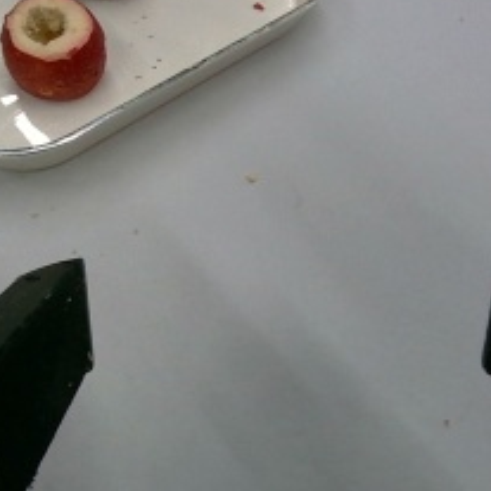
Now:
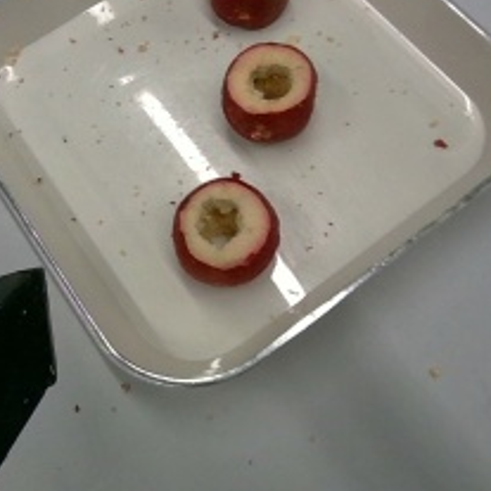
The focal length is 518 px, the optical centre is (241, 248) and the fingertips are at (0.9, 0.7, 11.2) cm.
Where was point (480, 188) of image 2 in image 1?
[283, 18]
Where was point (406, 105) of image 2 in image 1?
out of view
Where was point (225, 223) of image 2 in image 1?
[51, 29]
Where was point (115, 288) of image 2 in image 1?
out of view
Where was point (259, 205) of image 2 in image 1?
[83, 13]
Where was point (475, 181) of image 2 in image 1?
[280, 16]
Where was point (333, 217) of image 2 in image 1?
[161, 55]
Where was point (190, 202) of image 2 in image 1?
[18, 9]
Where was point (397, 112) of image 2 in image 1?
out of view
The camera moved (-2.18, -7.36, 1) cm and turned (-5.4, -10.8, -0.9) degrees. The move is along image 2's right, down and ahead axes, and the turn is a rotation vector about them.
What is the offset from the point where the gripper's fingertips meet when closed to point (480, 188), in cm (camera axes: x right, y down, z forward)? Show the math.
Same point in image 1: (283, 18)
Lens distortion: small
With the camera's turn undone = (283, 18) rotated by (5.4, 10.8, 0.9) degrees = (393, -51)
Parallax in y = -51 − 188 = -239 px
Pixels from centre = -51 − 248 = -299 px
Depth = (focal length × move down − pixels from centre × move ahead) / parallax = (518 × (-7.36) − (-299) × 1) / (-239) = (-3812.48 − (-299)) / (-239) = -3513.48 / (-239) = 14.7 cm
Right of the camera = (x − centre x) × depth / focal length = (480 − 241) × 14.7 / 518 = 6.8 cm
Down from the camera = (y − centre y) × depth / focal length = (188 − 248) × 14.7 / 518 = -1.7 cm
From the fingertips = (right, down, depth) − fingertips = (6.8, -1.7, 14.7) − (0.9, 0.7, 11.2) = (5.9, -2.4, 3.5) cm
Between the fingers? no
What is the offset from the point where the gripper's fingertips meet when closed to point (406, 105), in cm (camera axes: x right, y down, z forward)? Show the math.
Same point in image 1: out of view, so can't triangulate
Depth by eye ≈ 17.4 cm
Right of the camera = (x − centre x) × depth / focal length = (406 − 241) × 17.4 / 518 = 5.5 cm
Down from the camera = (y − centre y) × depth / focal length = (105 − 248) × 17.4 / 518 = -4.8 cm
From the fingertips = (right, down, depth) − fingertips = (5.5, -4.8, 17.4) − (0.9, 0.7, 11.2) = (4.6, -5.5, 6.2) cm
Between the fingers? no
